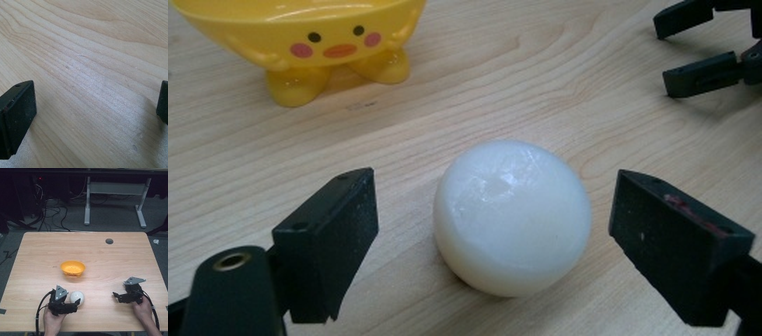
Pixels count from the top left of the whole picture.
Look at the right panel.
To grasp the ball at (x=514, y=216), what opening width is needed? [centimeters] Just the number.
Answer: 6.2
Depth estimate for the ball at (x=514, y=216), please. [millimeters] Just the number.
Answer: 114
